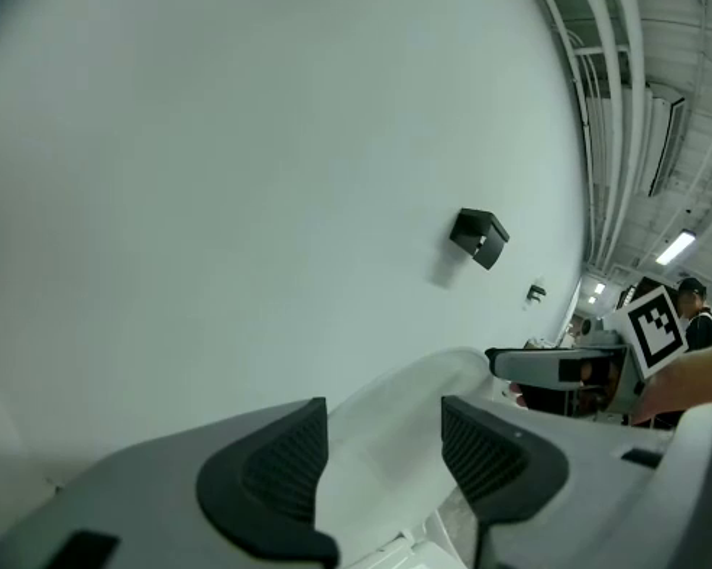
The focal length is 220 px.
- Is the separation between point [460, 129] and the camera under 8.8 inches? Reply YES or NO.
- NO
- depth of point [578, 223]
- 65.7 inches
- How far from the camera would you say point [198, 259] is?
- 12.4 inches
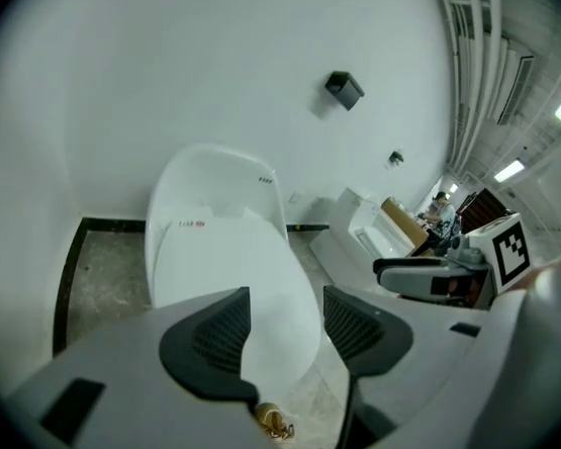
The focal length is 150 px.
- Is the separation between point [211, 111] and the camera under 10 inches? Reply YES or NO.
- NO
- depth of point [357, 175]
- 47.9 inches
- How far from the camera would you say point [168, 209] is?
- 13.5 inches
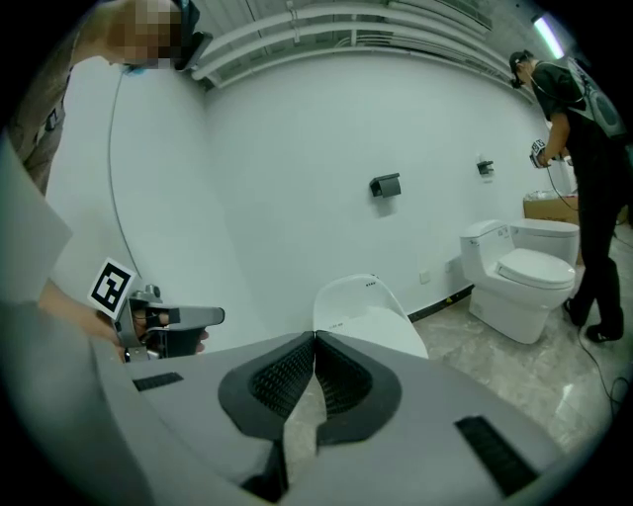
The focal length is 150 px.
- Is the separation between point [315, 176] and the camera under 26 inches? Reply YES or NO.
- NO
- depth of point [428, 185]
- 34.6 inches
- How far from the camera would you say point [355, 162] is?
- 35.5 inches
